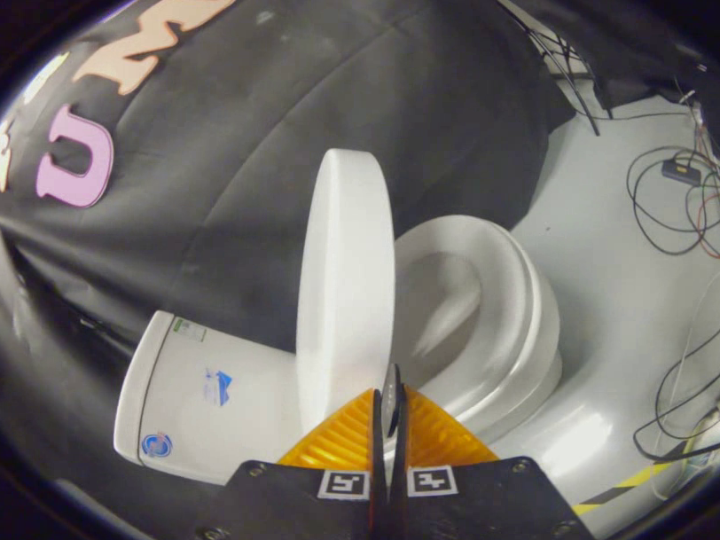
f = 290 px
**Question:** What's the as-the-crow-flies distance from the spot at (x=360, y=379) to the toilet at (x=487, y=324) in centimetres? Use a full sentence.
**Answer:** As the crow flies, the spot at (x=360, y=379) to the toilet at (x=487, y=324) is 19.2 cm.

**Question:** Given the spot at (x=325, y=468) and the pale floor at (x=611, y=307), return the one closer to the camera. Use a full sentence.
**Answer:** Of the spot at (x=325, y=468) and the pale floor at (x=611, y=307), the camera is closer to the spot at (x=325, y=468).

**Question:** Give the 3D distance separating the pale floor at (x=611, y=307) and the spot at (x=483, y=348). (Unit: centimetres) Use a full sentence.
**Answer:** Measured in 3D, the distance from the pale floor at (x=611, y=307) to the spot at (x=483, y=348) is 46.8 cm.

